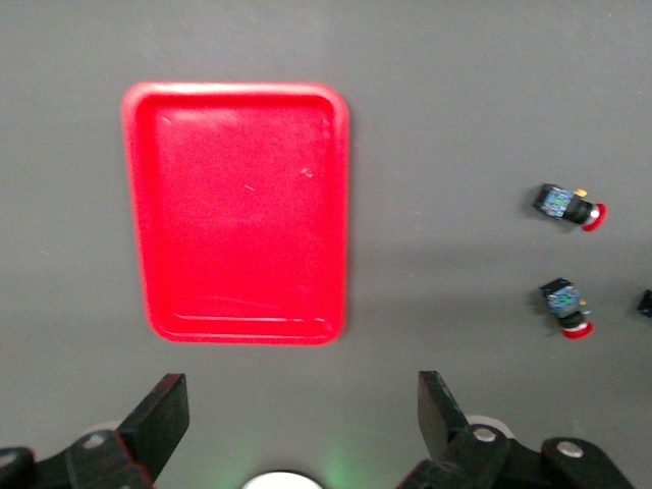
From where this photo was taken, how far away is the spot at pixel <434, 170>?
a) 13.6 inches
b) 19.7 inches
b
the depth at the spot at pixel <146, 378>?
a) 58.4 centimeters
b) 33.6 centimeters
a
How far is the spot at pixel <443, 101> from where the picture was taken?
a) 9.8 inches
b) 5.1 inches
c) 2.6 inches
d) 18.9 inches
d
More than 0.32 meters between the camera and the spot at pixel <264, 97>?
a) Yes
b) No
a
